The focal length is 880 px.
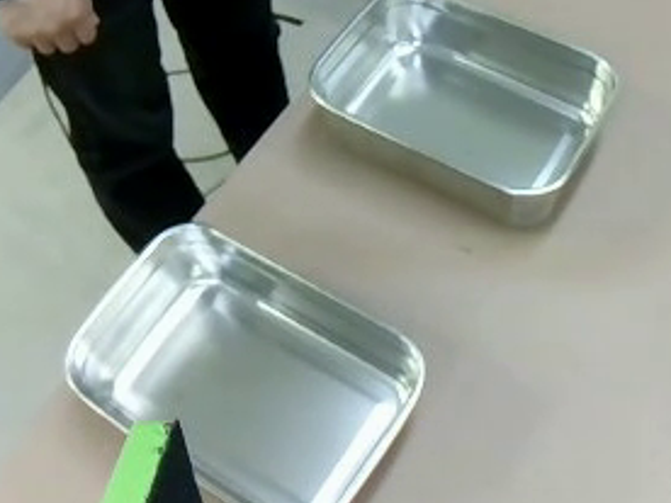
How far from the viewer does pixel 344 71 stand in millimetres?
596

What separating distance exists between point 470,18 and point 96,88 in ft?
1.97

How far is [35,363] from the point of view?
155.6cm

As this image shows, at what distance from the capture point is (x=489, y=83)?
61.9cm

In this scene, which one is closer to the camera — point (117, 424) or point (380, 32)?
point (117, 424)

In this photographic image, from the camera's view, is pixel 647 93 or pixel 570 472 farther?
pixel 647 93

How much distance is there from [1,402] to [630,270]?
129.7 cm

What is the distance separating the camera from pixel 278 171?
0.60 metres

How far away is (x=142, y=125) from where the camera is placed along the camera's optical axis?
1.15 meters

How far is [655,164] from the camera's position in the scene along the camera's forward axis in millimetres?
575

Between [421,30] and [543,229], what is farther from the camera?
[421,30]

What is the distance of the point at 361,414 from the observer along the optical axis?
509 mm

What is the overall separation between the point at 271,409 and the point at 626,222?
25.7cm

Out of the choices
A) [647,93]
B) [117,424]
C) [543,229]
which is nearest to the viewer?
[117,424]

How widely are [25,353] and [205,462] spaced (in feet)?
3.88

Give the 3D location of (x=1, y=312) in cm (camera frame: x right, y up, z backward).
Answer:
(-64.4, -12.2, -162.0)

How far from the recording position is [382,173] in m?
0.59

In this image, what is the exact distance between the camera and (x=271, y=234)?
1.897 feet

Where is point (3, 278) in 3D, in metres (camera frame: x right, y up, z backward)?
(-0.652, -0.058, -1.654)

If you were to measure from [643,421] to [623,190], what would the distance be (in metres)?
0.16

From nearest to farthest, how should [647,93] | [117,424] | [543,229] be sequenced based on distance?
1. [117,424]
2. [543,229]
3. [647,93]

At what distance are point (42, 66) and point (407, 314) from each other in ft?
2.31

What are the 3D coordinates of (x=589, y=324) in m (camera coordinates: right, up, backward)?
(0.155, -0.046, -0.523)
